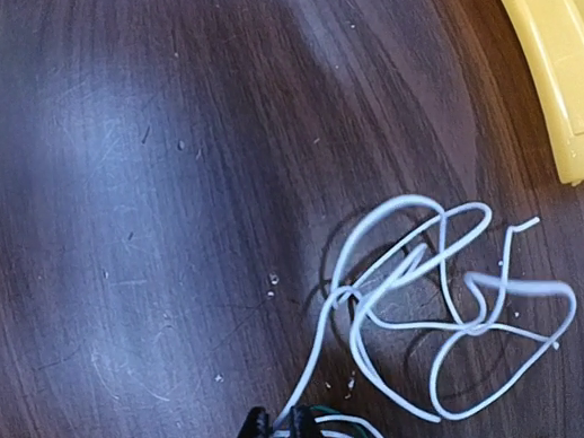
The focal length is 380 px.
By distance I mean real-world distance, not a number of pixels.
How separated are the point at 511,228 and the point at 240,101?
4.78 inches

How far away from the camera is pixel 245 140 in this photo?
5.76 inches

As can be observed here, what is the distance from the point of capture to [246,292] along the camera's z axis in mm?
139

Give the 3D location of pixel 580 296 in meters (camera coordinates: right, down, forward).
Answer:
(0.127, 0.034, 0.133)

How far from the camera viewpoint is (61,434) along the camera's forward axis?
13.3cm

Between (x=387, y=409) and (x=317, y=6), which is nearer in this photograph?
(x=387, y=409)

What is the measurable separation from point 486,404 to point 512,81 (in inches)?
5.47

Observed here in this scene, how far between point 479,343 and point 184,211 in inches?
5.00

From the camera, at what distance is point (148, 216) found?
144 millimetres

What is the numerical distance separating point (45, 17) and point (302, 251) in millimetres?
187

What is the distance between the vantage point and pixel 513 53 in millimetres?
148

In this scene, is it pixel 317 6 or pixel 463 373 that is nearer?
pixel 463 373

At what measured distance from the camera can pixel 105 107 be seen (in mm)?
151

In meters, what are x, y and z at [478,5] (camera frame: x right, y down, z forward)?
(0.092, -0.104, 0.152)

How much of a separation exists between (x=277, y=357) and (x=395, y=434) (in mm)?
56

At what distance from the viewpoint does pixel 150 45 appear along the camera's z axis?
15.4 cm

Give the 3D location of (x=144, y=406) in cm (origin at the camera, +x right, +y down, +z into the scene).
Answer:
(-5.9, 7.6, 13.4)

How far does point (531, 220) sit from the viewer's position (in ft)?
0.454

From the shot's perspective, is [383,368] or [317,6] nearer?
[383,368]

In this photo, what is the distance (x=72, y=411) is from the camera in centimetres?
13.4

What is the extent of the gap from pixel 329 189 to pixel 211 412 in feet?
0.320
